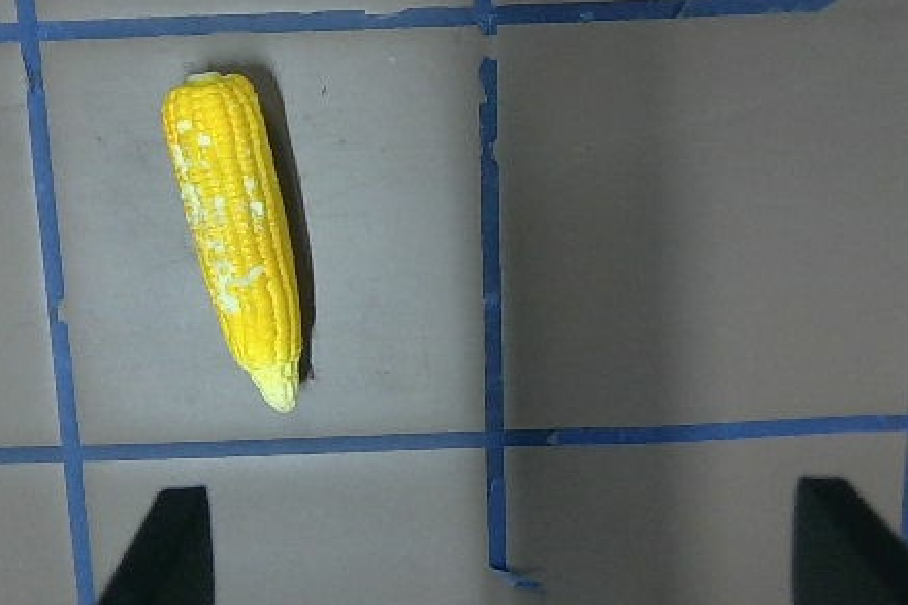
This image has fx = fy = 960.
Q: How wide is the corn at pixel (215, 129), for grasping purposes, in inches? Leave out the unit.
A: 2
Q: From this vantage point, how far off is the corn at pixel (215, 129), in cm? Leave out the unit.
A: 46
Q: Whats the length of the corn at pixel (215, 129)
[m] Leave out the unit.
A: 0.18
